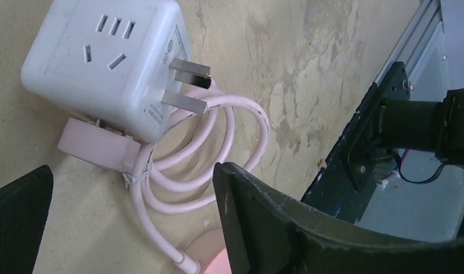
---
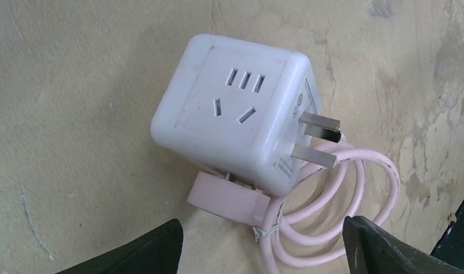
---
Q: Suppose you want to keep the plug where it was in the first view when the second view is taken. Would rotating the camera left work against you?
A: yes
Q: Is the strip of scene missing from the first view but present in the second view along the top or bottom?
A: top
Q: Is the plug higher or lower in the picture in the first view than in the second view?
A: higher
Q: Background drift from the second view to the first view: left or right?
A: left
